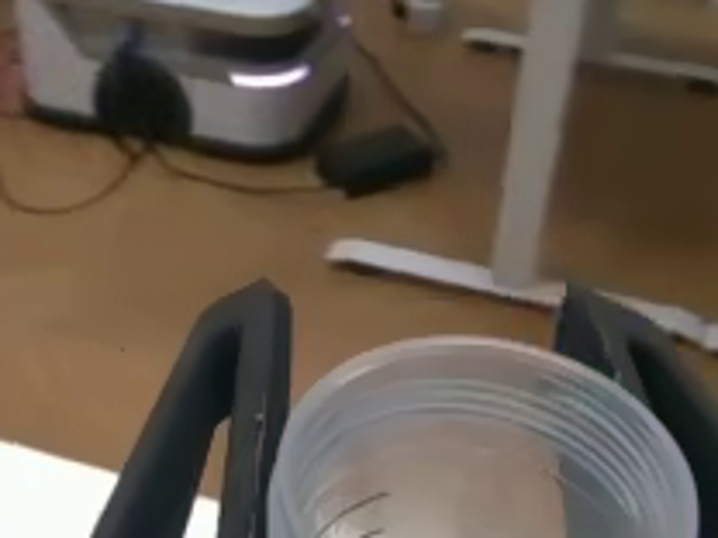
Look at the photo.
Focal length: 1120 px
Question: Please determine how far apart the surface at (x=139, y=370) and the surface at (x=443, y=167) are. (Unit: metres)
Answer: Approximately 0.79 m

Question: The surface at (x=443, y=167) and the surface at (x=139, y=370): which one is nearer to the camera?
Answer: The surface at (x=139, y=370)

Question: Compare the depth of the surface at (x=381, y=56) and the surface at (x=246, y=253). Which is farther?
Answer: The surface at (x=381, y=56)

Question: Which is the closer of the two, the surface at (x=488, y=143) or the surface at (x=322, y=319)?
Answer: The surface at (x=322, y=319)

